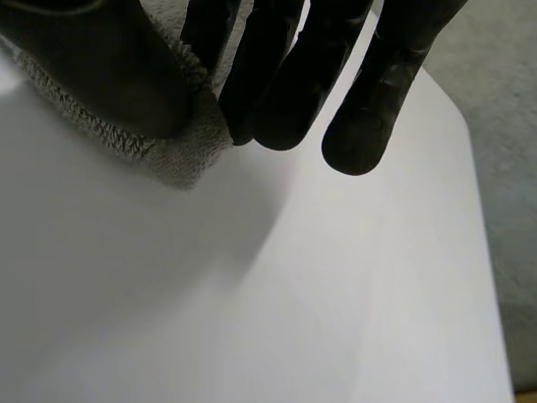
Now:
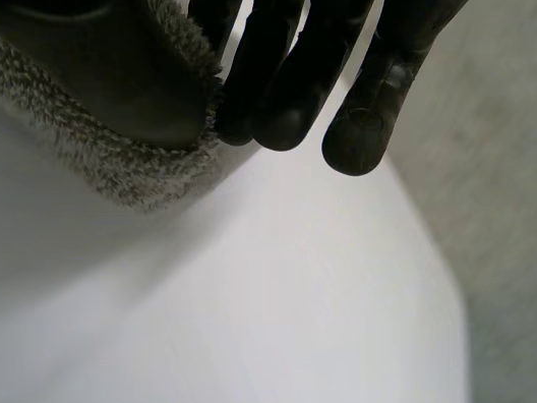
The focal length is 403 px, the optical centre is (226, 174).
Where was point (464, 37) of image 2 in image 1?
out of view
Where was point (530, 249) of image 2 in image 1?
[525, 37]
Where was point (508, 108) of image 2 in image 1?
out of view
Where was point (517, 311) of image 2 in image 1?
[523, 111]
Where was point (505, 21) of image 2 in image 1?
out of view
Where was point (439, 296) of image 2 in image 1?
[435, 111]
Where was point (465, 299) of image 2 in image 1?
[467, 116]
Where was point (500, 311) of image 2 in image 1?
[506, 117]
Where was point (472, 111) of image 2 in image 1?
out of view
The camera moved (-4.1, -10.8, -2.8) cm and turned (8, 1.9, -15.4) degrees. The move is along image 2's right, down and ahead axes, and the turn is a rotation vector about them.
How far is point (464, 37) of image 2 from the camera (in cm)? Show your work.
Same point in image 1: out of view, so can't triangulate
Depth by eye ≈ 55.5 cm
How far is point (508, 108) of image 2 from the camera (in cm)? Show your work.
Same point in image 1: out of view, so can't triangulate
Depth by eye ≈ 55.2 cm
